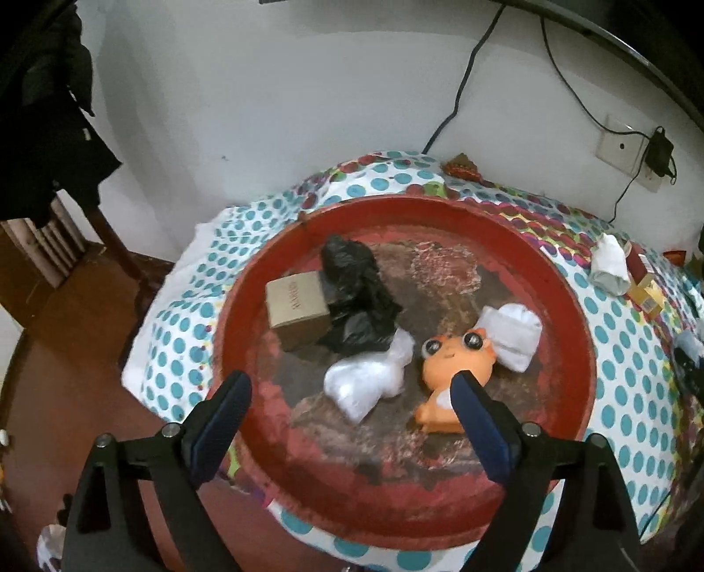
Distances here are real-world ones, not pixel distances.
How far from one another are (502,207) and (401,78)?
25.0 centimetres

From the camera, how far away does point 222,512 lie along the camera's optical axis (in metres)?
0.585

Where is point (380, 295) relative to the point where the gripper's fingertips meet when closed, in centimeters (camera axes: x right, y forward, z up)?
(2.2, 6.7, 3.7)

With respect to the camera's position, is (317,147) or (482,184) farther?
(317,147)

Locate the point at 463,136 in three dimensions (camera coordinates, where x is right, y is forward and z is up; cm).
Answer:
(17.9, 35.0, 25.8)

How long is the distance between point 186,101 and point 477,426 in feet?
2.355

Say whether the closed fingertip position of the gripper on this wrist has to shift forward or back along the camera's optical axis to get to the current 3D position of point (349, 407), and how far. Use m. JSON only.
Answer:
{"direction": "forward", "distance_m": 0.028}

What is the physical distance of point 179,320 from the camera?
1.213ft

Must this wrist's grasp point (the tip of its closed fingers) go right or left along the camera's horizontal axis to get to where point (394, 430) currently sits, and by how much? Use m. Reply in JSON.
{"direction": "right", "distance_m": 0.032}

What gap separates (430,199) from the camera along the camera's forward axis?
28.5cm

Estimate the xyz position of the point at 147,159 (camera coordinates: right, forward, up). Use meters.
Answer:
(-0.624, 0.575, 0.427)

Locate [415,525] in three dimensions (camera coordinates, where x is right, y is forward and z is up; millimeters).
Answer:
(43, 130, -151)

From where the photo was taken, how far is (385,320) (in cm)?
18.3

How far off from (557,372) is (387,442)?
0.559 feet

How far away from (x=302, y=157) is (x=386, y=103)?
0.202 m

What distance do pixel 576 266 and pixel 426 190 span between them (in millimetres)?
234

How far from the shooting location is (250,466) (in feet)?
0.448

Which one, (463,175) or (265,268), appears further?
(463,175)

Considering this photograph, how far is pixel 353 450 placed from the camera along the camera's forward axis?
0.175 m

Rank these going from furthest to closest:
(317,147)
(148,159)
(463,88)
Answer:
1. (148,159)
2. (317,147)
3. (463,88)

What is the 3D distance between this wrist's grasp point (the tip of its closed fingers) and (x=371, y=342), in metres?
0.052

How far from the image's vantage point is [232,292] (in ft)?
0.720

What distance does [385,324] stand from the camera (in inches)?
7.15

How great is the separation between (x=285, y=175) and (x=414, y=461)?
0.553m

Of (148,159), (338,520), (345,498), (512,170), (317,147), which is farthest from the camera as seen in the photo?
(148,159)

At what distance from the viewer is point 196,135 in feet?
1.578

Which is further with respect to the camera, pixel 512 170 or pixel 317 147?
pixel 317 147
